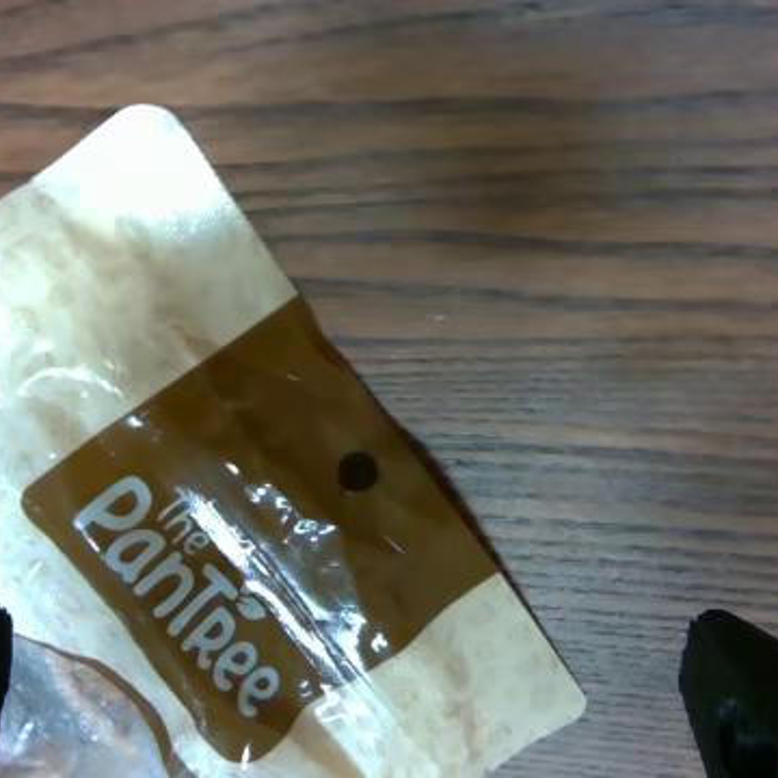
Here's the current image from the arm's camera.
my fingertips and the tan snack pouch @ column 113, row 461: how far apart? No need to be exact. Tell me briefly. Around 6 cm, I'd say.
